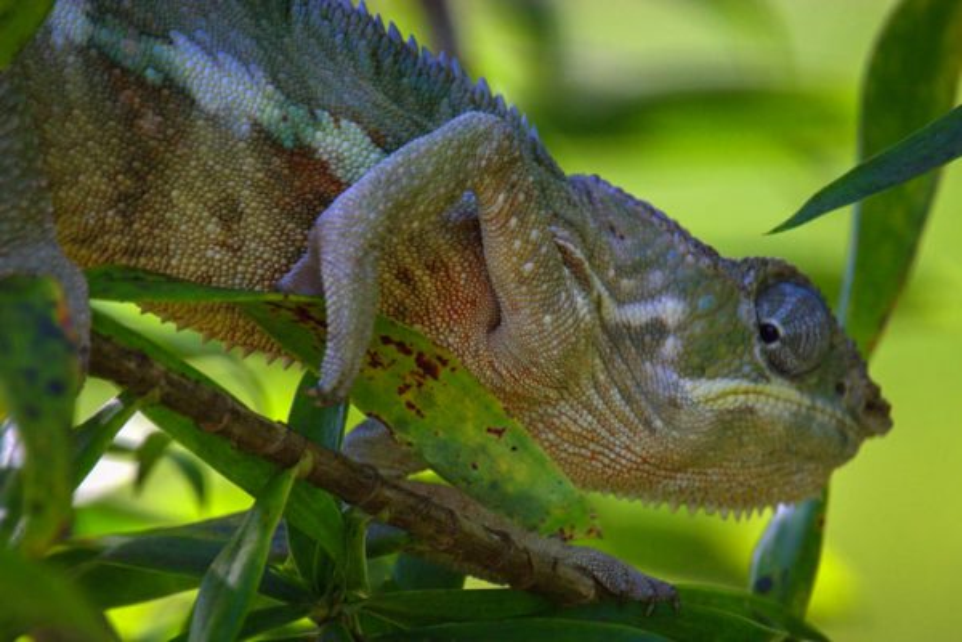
- How wide must the gripper open to fit around the thin twig? A rough figure will do.
- Side to side, the width of the thin twig is about 6 mm.
- What's the distance from my viewpoint to the thin twig? A rough figure will do.
- The thin twig lies at roughly 318 mm from the camera.
- Measure how far the narrow pointed leaf @ (404, 398) and the thin twig @ (359, 482) are from each other. A rough figure will do.
- Going straight from the narrow pointed leaf @ (404, 398) to the thin twig @ (359, 482) covers 26 mm.
- How far does the narrow pointed leaf @ (404, 398) lie from the point of view of this shot? A rough figure will do.
- Seen from the camera, the narrow pointed leaf @ (404, 398) lies at a depth of 341 mm.
- Before I do anything, I need to know how wide the narrow pointed leaf @ (404, 398) is. A rough figure will do.
- Side to side, the width of the narrow pointed leaf @ (404, 398) is about 14 mm.
